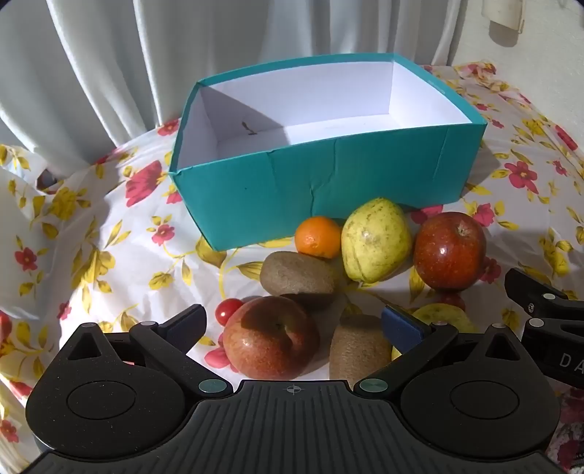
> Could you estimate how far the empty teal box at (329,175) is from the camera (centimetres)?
21.4
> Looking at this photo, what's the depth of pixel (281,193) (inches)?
8.7
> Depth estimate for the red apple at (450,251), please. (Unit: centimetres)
19.0
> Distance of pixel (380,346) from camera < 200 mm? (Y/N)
Y
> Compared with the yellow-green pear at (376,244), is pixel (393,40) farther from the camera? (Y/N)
Y
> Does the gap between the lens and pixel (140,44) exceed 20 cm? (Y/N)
Y
